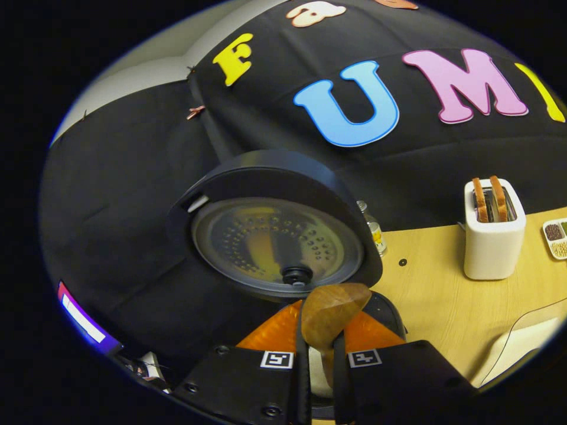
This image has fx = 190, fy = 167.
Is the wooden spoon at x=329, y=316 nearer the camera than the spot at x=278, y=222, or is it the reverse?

The wooden spoon at x=329, y=316.

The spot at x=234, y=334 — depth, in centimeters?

73 cm.

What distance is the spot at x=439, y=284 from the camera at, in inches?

12 in.

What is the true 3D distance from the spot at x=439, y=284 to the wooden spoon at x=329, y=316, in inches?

16 in.

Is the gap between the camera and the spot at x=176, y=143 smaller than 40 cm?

No.

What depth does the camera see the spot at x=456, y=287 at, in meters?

0.25 m.

